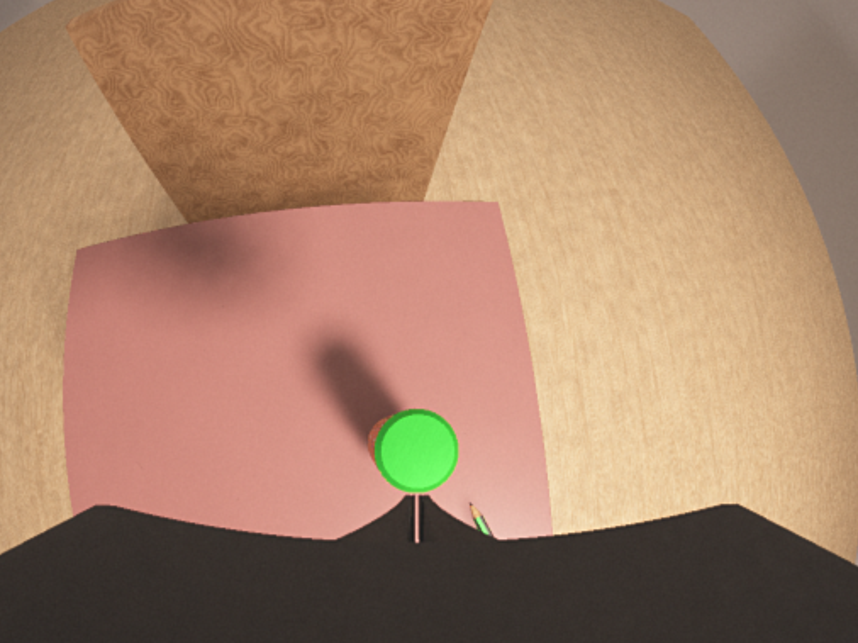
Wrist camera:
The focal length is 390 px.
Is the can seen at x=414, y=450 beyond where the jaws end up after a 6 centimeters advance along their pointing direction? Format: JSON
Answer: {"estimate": true}
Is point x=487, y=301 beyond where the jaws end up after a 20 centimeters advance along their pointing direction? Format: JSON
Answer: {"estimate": true}
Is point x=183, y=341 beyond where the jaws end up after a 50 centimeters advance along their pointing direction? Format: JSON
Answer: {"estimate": false}
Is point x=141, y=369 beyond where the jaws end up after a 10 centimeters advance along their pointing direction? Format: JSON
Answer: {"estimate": true}
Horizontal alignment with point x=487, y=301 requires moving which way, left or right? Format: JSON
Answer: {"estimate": "right"}
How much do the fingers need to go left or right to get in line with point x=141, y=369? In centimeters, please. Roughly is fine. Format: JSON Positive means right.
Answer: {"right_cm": -28}
